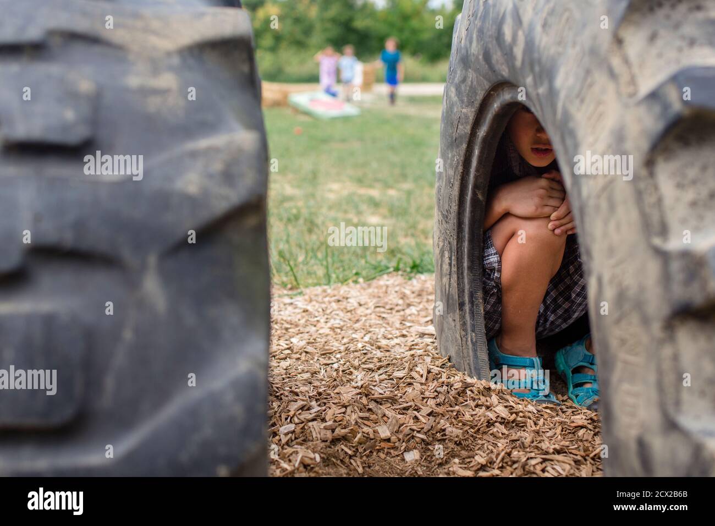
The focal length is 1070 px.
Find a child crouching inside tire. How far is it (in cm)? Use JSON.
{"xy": [532, 269], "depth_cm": 216.7}
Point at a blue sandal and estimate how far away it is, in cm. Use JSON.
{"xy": [578, 379], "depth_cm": 222.7}
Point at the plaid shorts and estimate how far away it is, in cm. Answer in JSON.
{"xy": [555, 297], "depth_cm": 229.1}
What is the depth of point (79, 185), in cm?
138.9
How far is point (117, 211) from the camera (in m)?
1.389
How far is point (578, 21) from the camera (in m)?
1.522
